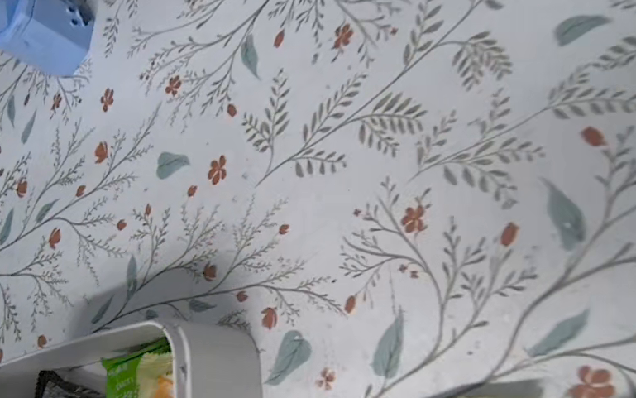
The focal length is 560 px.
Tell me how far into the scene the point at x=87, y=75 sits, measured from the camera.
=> Approximately 49.3 cm
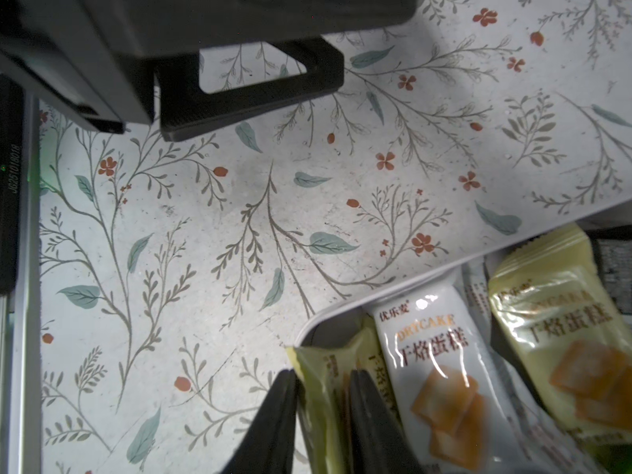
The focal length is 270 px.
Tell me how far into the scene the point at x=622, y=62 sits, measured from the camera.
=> Approximately 17.3 cm
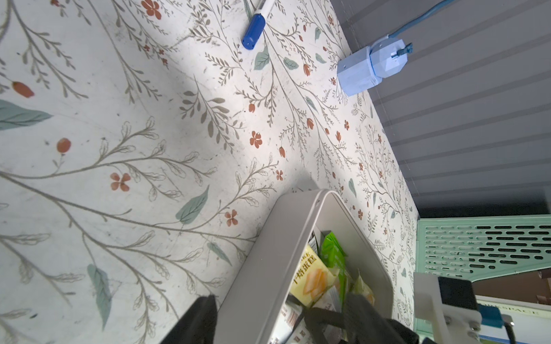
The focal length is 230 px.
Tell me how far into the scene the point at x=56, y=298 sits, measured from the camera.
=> Approximately 11.8 cm
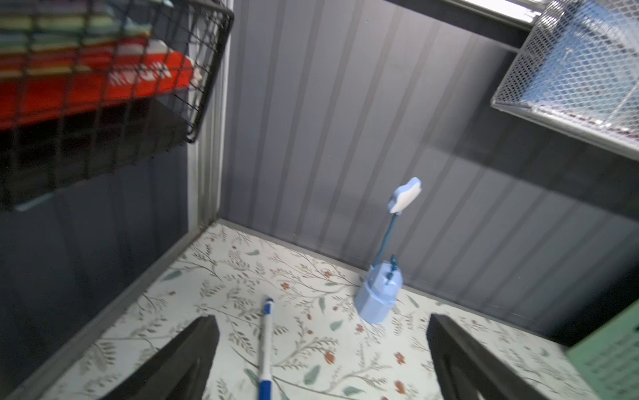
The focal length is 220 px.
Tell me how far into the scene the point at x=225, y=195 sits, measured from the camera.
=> Approximately 50.1 cm
